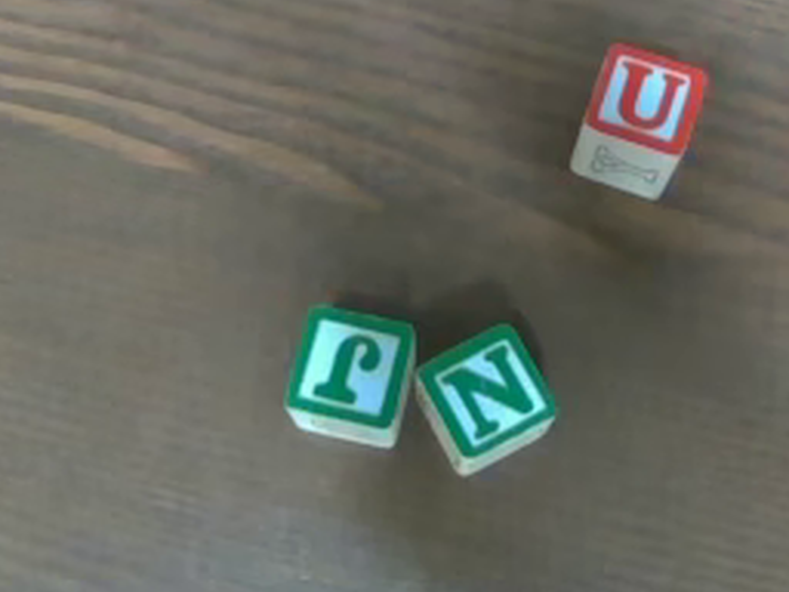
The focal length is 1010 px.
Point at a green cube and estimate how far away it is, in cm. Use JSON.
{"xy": [479, 386], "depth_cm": 26.8}
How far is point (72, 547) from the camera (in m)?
0.288
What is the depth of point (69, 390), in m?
0.300
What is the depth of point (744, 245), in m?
0.311
